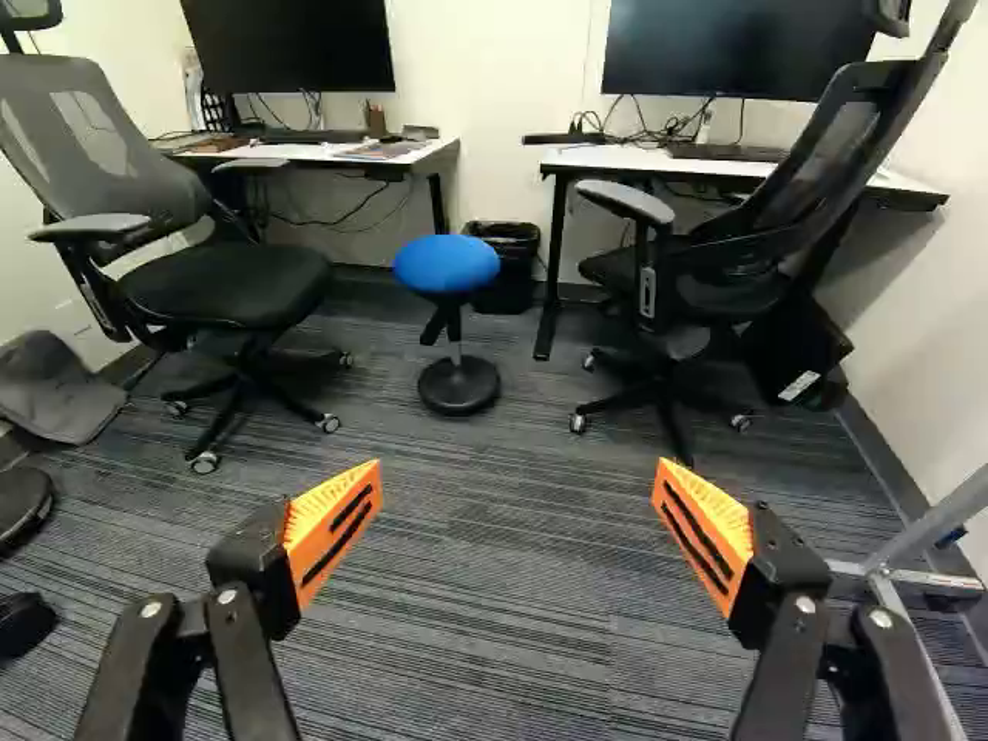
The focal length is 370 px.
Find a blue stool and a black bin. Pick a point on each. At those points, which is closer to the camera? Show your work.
Blue stool: at (443, 266), depth ≈ 103.9 cm
Black bin: at (516, 240), depth ≈ 173.4 cm
Comparison: 103.9 < 173.4
Closer: blue stool
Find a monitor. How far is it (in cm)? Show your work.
Location: (777, 50)
Edge pixels: (607, 50), (868, 50)
Span in pixels = 868 - 607 = 261 px
Actual span ≈ 81.0 cm
Distance from the camera = focal length * actual span / span in pixels = 370 * 81.0 / 261 = 114.8 cm
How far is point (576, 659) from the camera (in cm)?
82.7
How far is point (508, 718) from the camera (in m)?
0.749
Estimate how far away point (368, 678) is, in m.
0.797
